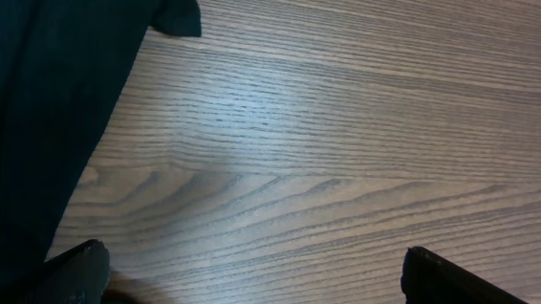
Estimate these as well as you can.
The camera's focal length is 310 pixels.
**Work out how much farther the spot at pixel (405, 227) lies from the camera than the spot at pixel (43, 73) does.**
approx. 0.110 metres

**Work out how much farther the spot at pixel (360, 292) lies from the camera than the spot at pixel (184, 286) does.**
approx. 0.049 metres

